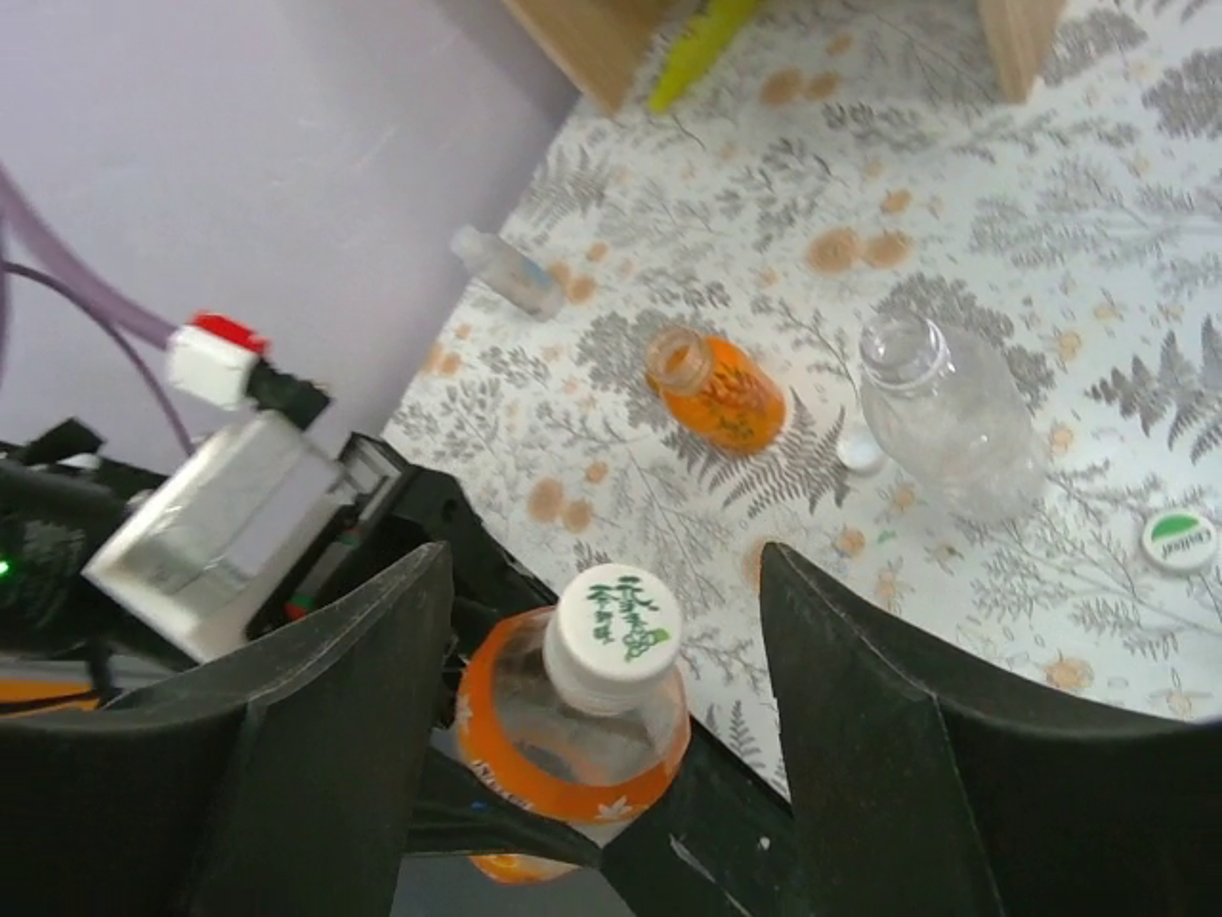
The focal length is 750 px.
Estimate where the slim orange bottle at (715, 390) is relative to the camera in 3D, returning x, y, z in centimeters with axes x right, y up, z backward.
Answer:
(6.5, 4.8, -47.5)
